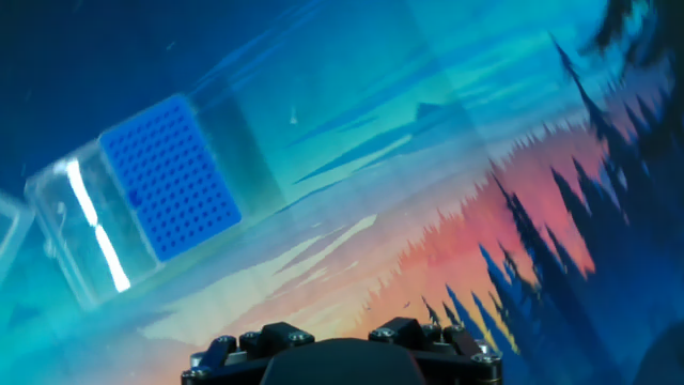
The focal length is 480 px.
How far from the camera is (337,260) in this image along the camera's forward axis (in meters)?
0.45

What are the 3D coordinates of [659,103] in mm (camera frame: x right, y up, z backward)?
(281, 86, -434)

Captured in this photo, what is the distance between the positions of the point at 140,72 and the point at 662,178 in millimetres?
485

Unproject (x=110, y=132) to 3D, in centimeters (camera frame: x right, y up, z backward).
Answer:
(-20.3, 5.8, -41.8)

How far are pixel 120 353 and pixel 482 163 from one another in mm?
379

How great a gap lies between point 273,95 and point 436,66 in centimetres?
15.2

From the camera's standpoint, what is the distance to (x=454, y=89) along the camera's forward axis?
44.0 centimetres

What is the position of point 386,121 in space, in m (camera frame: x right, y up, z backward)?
(0.037, 0.072, -0.443)

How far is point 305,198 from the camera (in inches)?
17.61

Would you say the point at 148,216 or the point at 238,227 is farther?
the point at 238,227

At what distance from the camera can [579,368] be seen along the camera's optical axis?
0.44 m

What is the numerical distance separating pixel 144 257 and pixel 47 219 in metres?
0.10

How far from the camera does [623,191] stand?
1.428 ft

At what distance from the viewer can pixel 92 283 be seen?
45.3 cm

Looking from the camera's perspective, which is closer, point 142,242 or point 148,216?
point 148,216

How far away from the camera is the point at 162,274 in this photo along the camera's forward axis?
17.76 inches

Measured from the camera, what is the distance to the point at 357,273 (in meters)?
0.45

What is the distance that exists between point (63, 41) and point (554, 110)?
0.46 m

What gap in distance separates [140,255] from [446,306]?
0.940 ft

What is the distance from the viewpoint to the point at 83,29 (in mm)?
453
